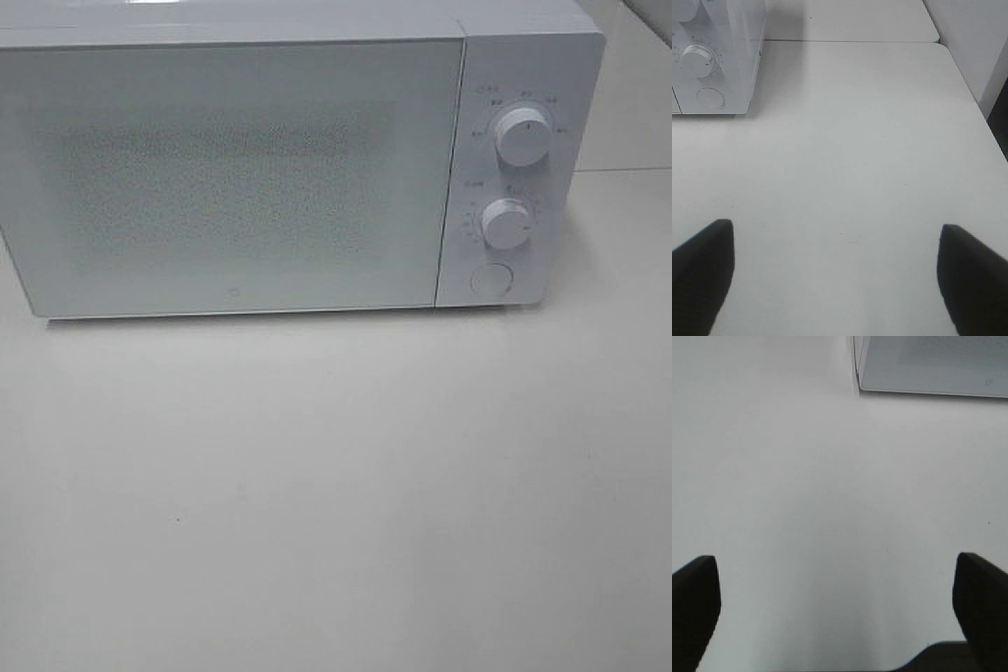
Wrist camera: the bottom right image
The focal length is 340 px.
How far into the scene is the microwave at x=958, y=364, counting from the camera? Say it as you would aloud. four hundred eleven millimetres
Ranking the surface at x=675, y=633 and the surface at x=740, y=578 by distance from the camera, which comes out farther? the surface at x=740, y=578
Which sits further from the lens, the surface at x=736, y=572 or the surface at x=961, y=442? the surface at x=961, y=442
I need the actual distance from the microwave at x=958, y=364 to the surface at x=736, y=572, not the on-screen one. Say it as you would aloud. three hundred forty-three millimetres
Work out how far the surface at x=676, y=530 is from the camera's viewpoint. Say it as you would aloud. three hundred forty-two millimetres
Estimate the distance from the camera to the surface at x=742, y=458. Say it as you would aloud. three hundred ninety-one millimetres
